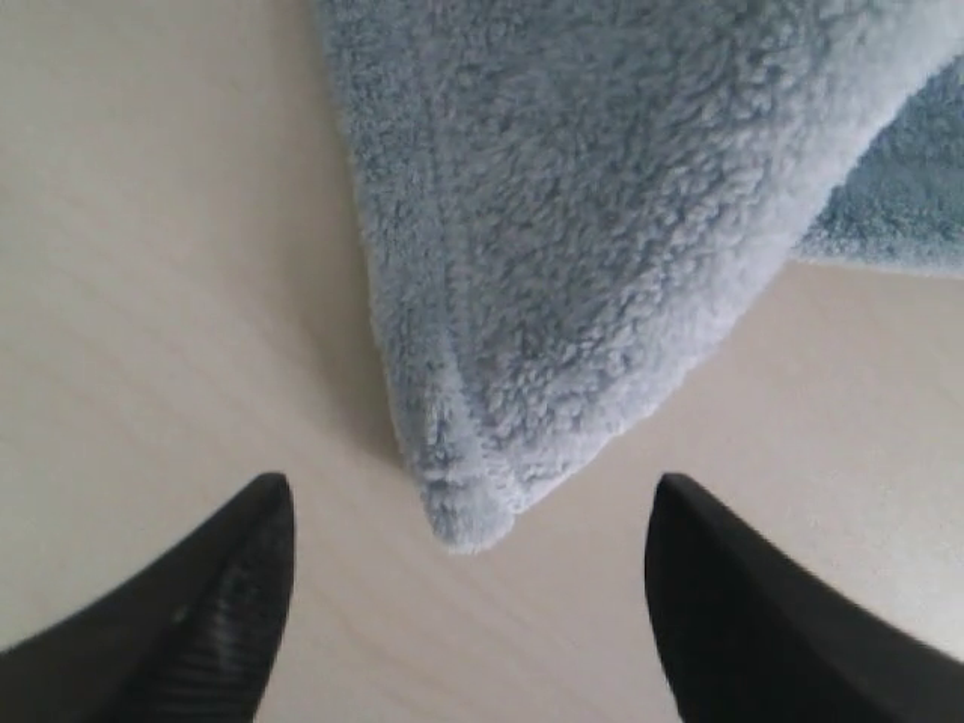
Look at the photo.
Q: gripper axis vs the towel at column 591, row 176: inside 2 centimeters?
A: no
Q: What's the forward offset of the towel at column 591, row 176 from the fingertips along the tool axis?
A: 2.1 centimeters
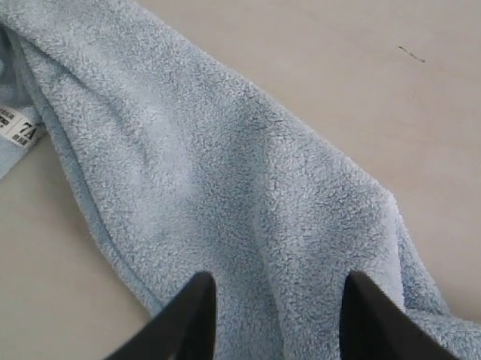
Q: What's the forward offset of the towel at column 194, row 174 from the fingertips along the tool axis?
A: 18.3 centimeters
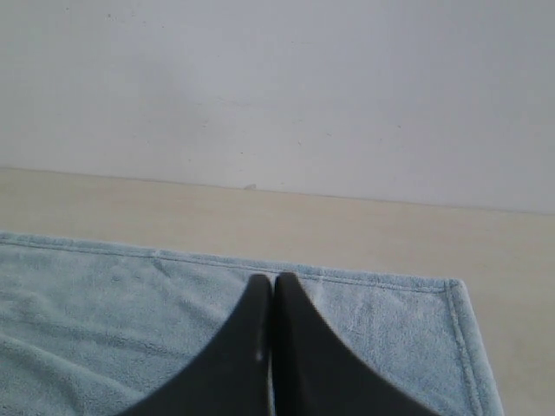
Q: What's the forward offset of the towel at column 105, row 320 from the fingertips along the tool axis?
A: 25.5 centimeters
